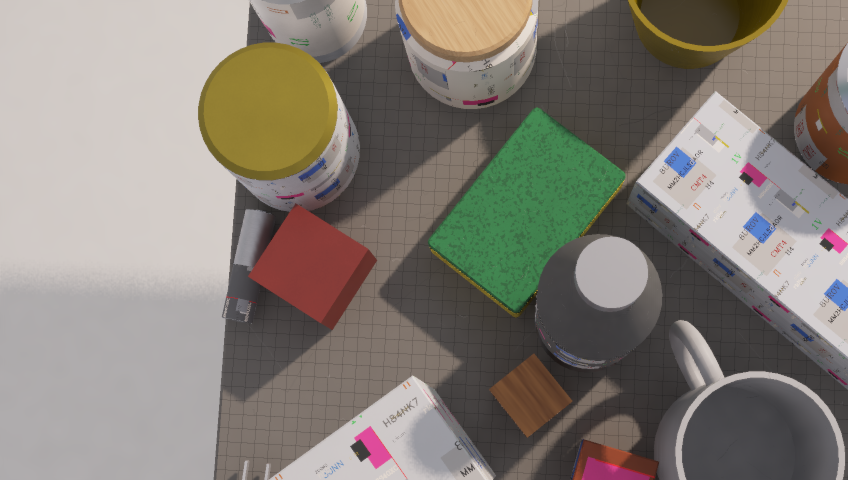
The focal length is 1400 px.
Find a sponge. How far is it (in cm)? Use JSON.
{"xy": [525, 210], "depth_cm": 79.1}
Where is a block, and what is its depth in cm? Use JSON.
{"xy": [530, 395], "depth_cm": 76.2}
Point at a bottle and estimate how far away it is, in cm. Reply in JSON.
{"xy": [596, 302], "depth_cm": 58.3}
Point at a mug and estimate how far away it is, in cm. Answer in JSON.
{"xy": [743, 423], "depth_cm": 79.4}
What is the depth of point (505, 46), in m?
0.734
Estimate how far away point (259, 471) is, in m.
0.813
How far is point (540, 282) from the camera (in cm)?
67.6
